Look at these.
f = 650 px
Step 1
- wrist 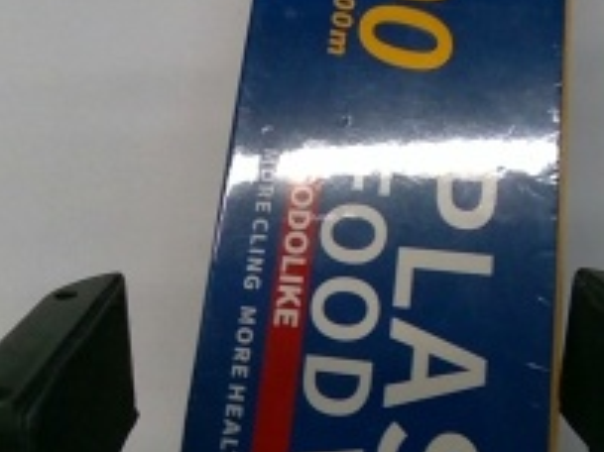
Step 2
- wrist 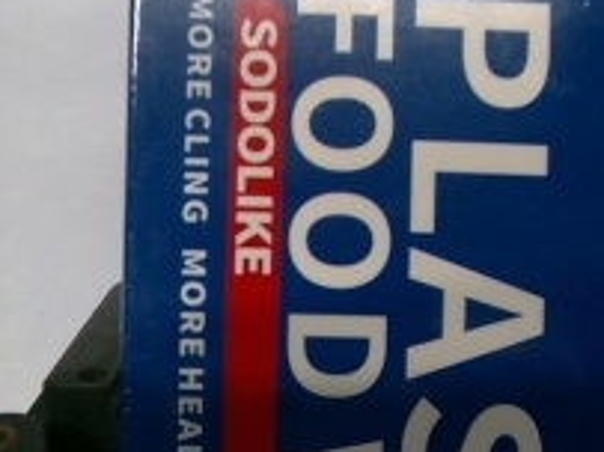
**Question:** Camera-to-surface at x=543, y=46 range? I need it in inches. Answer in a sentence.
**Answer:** Along the camera's viewing axis, the surface at x=543, y=46 is 2.3 in out.

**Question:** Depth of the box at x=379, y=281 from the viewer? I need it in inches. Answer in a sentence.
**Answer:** The distance from the camera to the box at x=379, y=281 is 2.2 in.

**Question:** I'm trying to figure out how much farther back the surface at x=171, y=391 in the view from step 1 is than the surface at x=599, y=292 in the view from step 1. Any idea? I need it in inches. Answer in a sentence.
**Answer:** The distance from the camera to the surface at x=171, y=391 in the view from step 1 exceeds that to the surface at x=599, y=292 in the view from step 1 by 2.6 in.

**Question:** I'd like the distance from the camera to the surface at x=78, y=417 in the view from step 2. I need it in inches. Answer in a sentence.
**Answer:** The surface at x=78, y=417 in the view from step 2 is at a depth of 2.5 in.

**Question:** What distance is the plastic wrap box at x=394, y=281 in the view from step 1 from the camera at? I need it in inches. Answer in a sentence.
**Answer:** The camera sees the plastic wrap box at x=394, y=281 in the view from step 1 at a depth of 3.7 in.

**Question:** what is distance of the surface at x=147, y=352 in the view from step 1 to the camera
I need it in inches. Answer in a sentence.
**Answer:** The picture puts the surface at x=147, y=352 in the view from step 1 at a depth of 6.1 in.

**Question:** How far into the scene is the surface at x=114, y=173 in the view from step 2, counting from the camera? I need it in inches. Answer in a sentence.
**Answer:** Looking through the camera, the surface at x=114, y=173 in the view from step 2 is about 8.4 in away.

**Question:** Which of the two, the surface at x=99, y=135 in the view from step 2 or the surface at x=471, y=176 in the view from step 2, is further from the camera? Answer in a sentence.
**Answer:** In terms of distance to the camera, between the surface at x=99, y=135 in the view from step 2 and the surface at x=471, y=176 in the view from step 2 the larger belongs to the surface at x=99, y=135 in the view from step 2.

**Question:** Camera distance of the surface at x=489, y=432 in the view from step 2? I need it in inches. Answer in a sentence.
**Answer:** From where the picture was taken, the surface at x=489, y=432 in the view from step 2 is about 2.2 in away.

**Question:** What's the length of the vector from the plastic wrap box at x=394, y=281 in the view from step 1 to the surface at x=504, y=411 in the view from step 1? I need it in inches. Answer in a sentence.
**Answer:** The real-world distance between the plastic wrap box at x=394, y=281 in the view from step 1 and the surface at x=504, y=411 in the view from step 1 is approximately 0.9 in.

